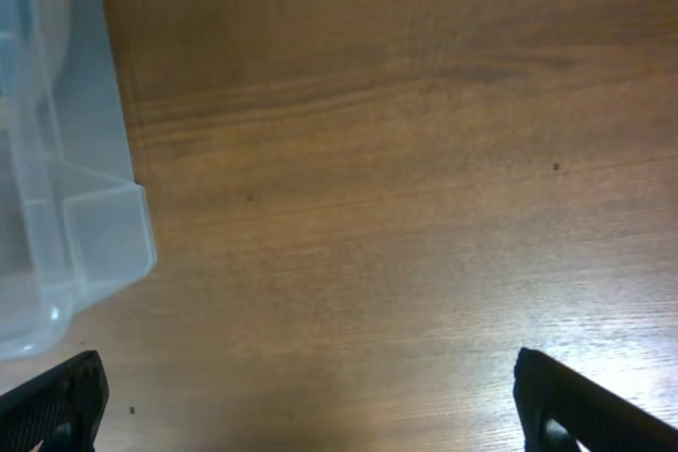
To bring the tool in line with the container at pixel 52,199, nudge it left.
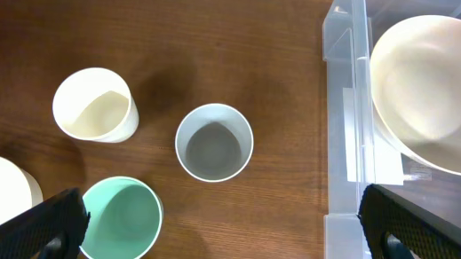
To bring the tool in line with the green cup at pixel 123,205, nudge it left.
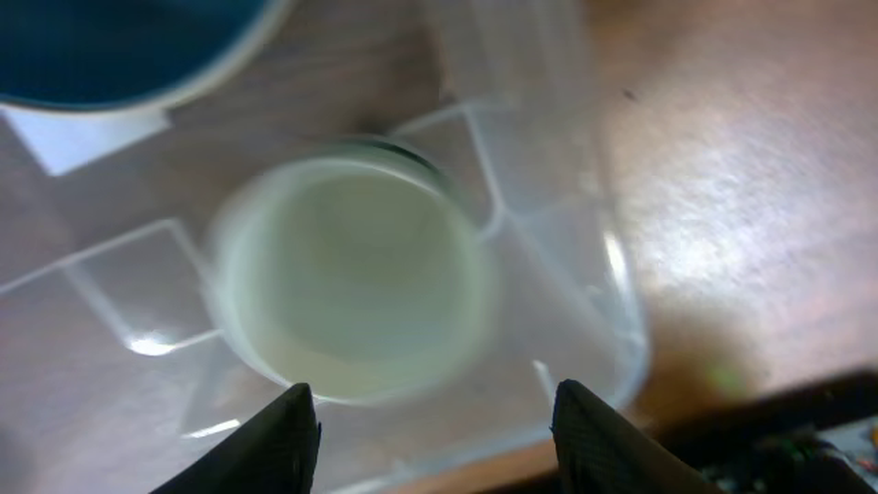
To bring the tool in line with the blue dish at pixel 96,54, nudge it left.
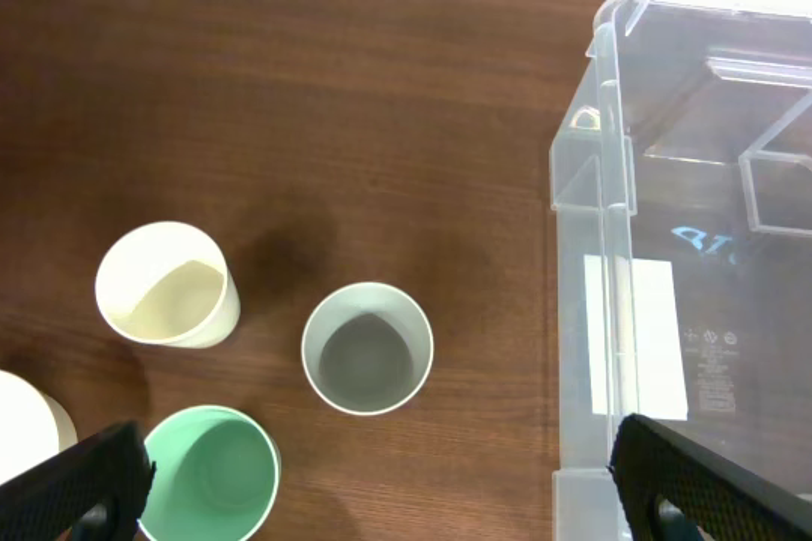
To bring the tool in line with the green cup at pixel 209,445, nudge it left.
